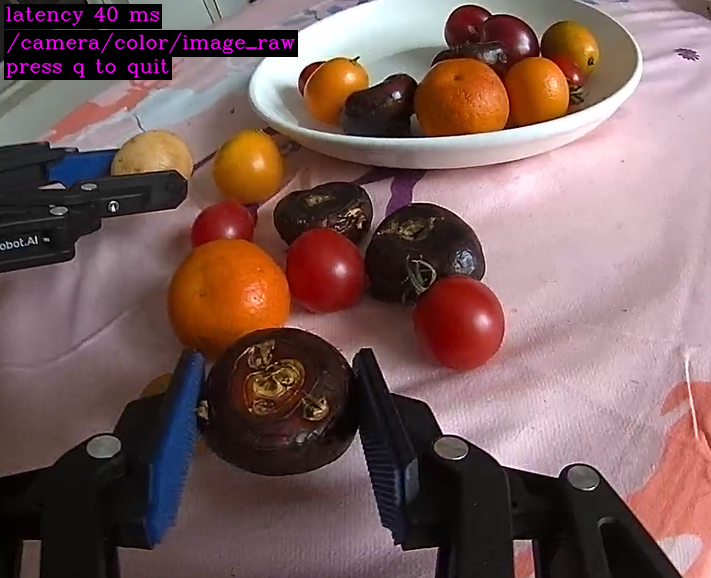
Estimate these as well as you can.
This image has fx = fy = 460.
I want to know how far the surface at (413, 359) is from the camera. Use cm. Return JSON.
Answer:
{"result_cm": 15.5}
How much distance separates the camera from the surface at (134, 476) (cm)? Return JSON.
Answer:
{"result_cm": 7.0}
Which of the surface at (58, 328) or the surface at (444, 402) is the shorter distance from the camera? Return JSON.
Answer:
{"result": "surface at (444, 402)"}
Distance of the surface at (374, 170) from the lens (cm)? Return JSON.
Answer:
{"result_cm": 23.2}
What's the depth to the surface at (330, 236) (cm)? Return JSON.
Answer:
{"result_cm": 16.9}
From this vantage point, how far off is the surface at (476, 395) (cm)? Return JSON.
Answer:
{"result_cm": 14.0}
